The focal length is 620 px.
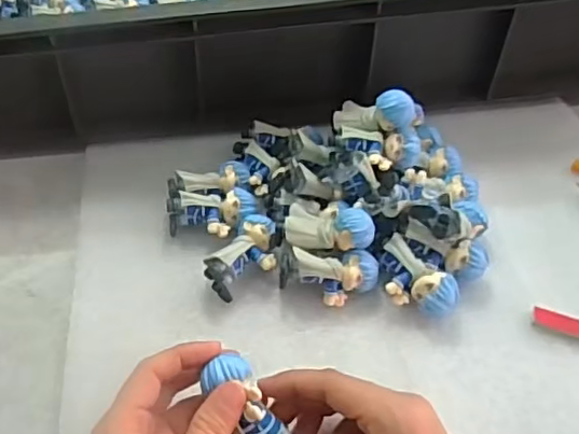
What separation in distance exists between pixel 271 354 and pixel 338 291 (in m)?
0.060

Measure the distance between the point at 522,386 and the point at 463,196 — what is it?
13.2cm

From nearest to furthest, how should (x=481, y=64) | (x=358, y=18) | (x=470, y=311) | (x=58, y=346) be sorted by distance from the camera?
(x=58, y=346)
(x=470, y=311)
(x=358, y=18)
(x=481, y=64)

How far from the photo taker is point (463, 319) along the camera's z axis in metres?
0.419

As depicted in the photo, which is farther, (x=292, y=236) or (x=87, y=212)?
(x=87, y=212)

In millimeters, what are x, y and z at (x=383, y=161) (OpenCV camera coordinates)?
(63, -40, 441)

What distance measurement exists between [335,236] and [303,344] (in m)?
0.072

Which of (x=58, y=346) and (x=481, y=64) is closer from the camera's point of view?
(x=58, y=346)

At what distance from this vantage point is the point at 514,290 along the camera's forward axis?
43.5 cm

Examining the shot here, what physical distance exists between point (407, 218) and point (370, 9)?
0.514ft

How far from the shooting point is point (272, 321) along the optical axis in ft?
1.338

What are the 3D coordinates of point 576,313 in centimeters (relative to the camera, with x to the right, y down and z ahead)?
(17.9, 6.1, 42.8)

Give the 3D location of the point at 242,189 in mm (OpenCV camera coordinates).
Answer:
(-36, -21, 454)

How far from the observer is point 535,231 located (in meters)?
0.469

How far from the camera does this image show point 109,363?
1.231 feet

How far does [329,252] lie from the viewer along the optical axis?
0.424m

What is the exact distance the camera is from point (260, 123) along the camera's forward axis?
0.490 metres

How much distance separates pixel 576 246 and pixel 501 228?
0.048 meters

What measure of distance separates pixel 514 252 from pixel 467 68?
171mm

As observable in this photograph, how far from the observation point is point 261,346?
15.51 inches

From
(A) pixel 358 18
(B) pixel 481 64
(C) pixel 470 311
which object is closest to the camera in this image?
(C) pixel 470 311

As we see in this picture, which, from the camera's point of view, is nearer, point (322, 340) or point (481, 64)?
point (322, 340)

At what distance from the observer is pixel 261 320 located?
407 millimetres
